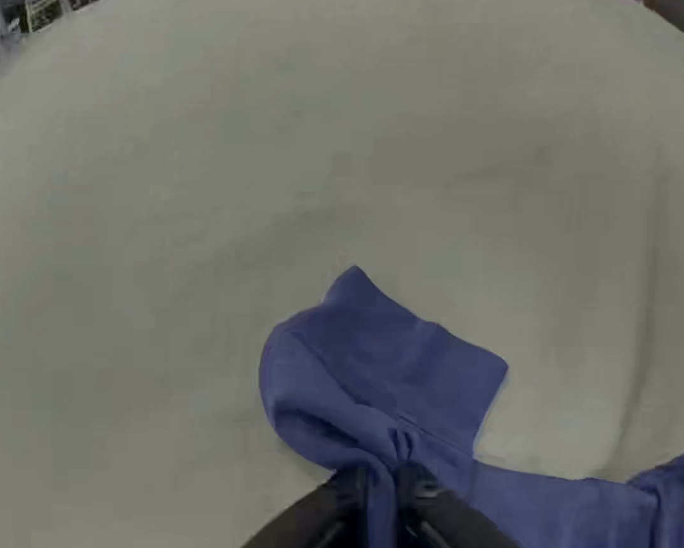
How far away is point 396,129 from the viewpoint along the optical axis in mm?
237

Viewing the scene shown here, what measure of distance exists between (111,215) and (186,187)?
0.06 metres

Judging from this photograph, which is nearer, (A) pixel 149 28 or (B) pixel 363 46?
(B) pixel 363 46

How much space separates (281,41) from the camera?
32.2cm

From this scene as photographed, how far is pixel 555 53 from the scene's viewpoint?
318mm

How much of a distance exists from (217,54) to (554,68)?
346mm

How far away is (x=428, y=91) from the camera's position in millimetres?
260

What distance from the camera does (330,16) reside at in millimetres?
356

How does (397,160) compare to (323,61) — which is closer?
(397,160)

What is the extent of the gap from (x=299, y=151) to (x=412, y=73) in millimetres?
131

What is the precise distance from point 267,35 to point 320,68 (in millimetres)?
112

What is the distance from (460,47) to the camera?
308 mm

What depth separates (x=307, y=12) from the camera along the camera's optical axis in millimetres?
368

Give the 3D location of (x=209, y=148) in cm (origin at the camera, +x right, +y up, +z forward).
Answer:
(-9.4, 8.9, 23.6)

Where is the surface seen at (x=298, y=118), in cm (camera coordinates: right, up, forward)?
(-3.2, 11.1, 24.5)

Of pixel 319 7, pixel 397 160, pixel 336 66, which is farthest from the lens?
pixel 319 7

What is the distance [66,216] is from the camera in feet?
0.72

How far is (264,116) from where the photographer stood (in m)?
0.25

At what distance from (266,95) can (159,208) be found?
0.12m

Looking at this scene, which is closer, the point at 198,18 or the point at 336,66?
the point at 336,66

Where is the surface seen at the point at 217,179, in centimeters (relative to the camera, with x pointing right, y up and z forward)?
(-8.1, 6.2, 22.2)

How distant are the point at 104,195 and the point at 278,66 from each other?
7.17 inches

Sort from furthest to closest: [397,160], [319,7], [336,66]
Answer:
[319,7] → [336,66] → [397,160]
